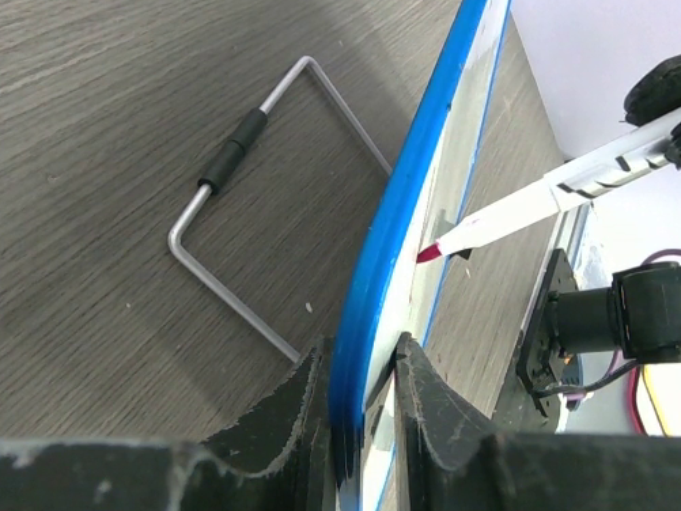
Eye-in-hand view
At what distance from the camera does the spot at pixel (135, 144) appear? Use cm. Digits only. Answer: 22
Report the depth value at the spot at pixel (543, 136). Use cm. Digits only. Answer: 64
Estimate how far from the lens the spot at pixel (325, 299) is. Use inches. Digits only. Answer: 11
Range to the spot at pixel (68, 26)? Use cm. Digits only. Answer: 21
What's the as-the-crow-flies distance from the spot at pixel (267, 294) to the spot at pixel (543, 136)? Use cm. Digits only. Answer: 50
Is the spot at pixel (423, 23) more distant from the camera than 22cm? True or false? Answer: True.
